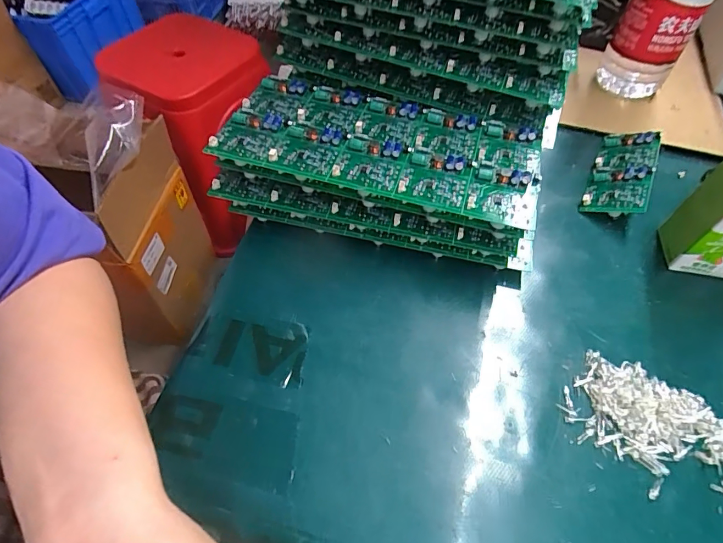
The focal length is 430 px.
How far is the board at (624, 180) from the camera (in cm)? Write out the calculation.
Endpoints: (617, 134), (617, 217)
True span ≈ 7.1 cm
Span in the image = 217 - 134 = 83 px
Depth = focal length * true span / span in the image = 430 * 7.1 / 83 = 36.8 cm
